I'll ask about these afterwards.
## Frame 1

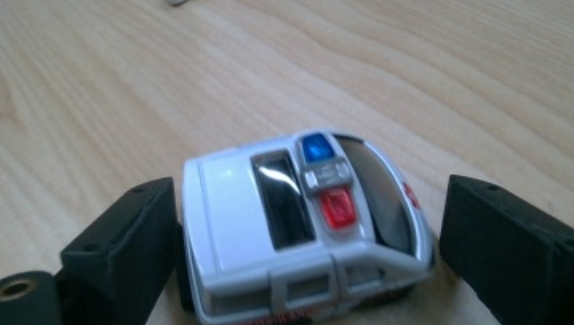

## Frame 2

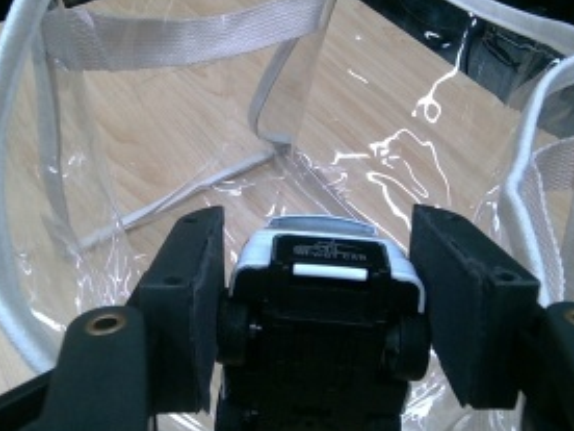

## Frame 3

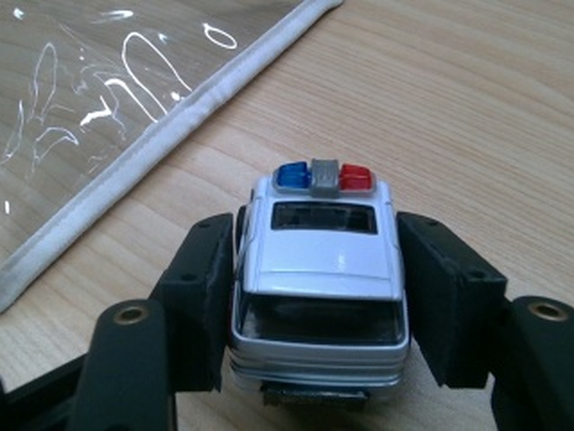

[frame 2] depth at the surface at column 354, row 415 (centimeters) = 9.1
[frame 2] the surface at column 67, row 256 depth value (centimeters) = 29.6
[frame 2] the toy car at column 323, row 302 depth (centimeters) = 8.7
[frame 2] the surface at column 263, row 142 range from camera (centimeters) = 36.9
